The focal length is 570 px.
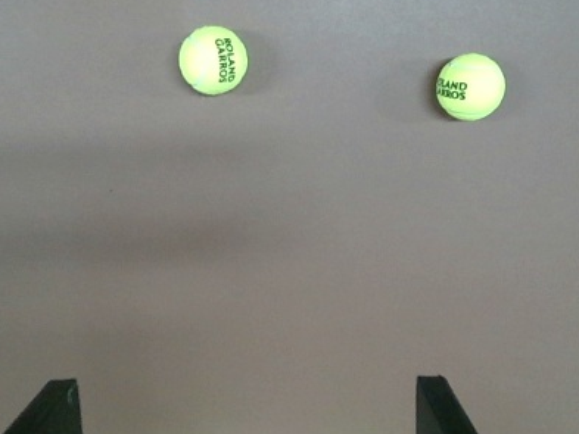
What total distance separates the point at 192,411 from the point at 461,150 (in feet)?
1.490

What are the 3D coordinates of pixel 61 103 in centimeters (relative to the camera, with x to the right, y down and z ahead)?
(-25.0, -12.5, 61.5)

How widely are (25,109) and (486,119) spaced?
1.664 feet

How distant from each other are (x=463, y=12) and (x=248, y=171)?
28.7 cm

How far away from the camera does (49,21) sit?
0.590 m

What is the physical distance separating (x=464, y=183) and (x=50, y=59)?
0.475 meters

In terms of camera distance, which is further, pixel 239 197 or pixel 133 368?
pixel 133 368

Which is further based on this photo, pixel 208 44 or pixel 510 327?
pixel 510 327

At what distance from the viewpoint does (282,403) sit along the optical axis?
722mm

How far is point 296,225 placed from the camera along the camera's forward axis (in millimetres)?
656

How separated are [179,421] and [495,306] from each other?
0.414m

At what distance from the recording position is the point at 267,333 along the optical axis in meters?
0.694

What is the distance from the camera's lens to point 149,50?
1.968 ft

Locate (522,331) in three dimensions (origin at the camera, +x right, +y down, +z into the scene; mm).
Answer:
(279, 137, 694)

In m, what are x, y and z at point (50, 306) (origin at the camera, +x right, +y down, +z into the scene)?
(-0.285, 0.107, 0.684)

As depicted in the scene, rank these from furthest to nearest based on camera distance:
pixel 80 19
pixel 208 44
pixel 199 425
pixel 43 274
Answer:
pixel 199 425, pixel 43 274, pixel 80 19, pixel 208 44

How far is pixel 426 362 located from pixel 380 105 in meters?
0.319

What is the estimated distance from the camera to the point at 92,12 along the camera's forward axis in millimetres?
588

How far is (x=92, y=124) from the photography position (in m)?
0.622

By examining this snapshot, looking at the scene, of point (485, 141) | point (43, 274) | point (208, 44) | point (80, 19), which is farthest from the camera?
point (43, 274)

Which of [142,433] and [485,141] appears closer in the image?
[485,141]

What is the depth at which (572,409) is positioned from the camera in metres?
0.724

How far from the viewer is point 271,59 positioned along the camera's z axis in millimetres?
603
